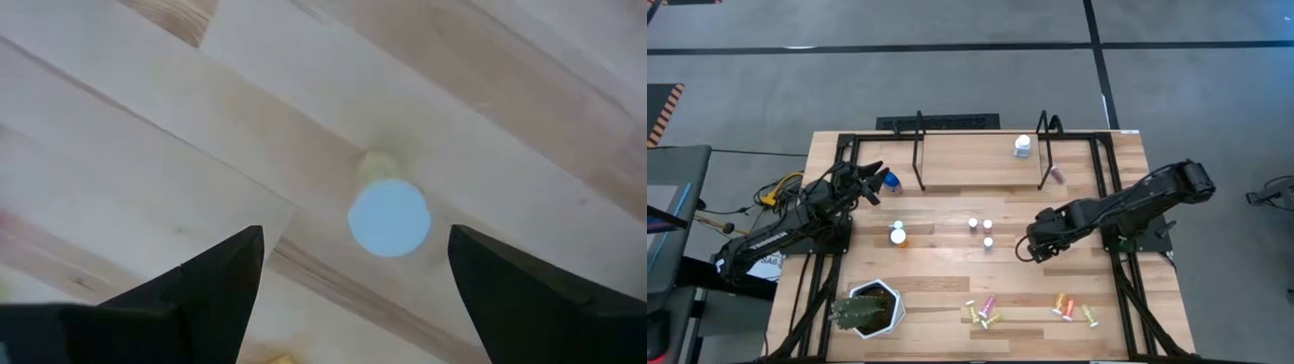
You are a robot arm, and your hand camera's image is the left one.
Question: distance left right from fingers to the upright white-capped bottle located at (390, 214)? (Unit: cm) No need to be exact.
Answer: 1 cm to the right

Question: I'd like the distance from the camera to the upright white-capped bottle located at (390, 214). (Unit: cm) No need to be exact.
Answer: approx. 11 cm

